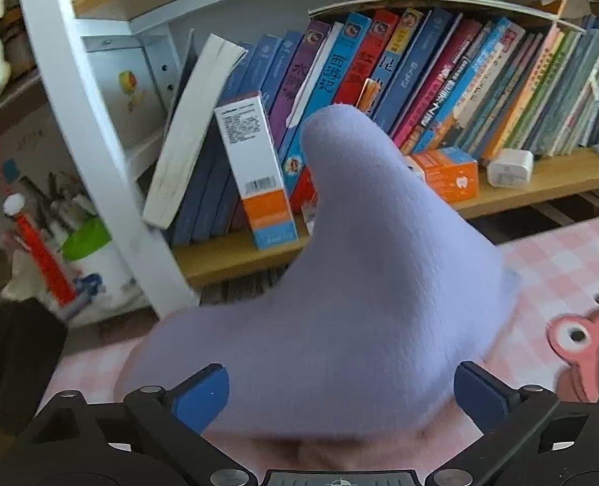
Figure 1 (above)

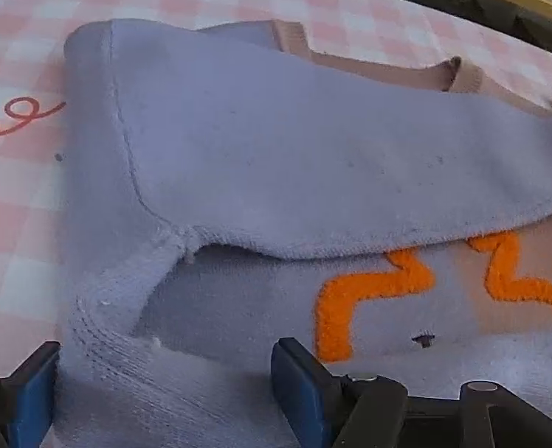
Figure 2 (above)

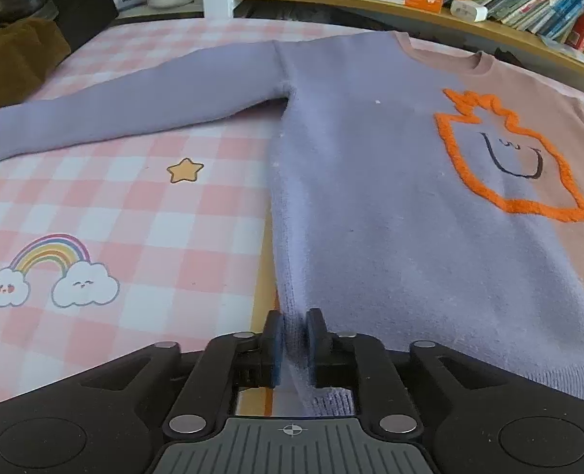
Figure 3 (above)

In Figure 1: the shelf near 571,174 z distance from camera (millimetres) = 348
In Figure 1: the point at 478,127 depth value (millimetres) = 380
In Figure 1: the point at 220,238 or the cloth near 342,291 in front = cloth near 342,291
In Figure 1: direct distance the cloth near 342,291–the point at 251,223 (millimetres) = 178
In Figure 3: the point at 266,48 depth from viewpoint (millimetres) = 340
